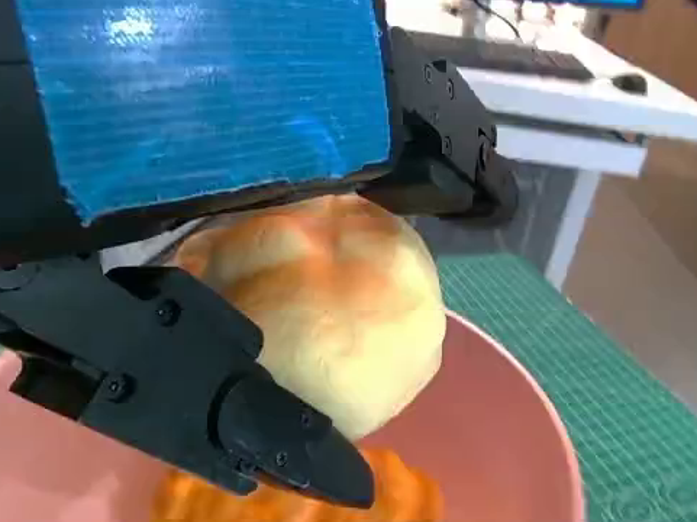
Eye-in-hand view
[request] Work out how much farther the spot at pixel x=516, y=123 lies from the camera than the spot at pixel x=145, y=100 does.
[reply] roughly 0.905 meters
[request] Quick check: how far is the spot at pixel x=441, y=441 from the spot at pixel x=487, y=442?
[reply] roughly 0.025 meters
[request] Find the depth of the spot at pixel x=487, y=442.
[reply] roughly 0.222 meters
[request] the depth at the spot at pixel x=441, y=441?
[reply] roughly 0.240 meters
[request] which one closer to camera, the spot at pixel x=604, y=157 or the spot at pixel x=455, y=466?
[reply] the spot at pixel x=455, y=466
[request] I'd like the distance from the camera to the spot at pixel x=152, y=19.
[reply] roughly 0.063 meters
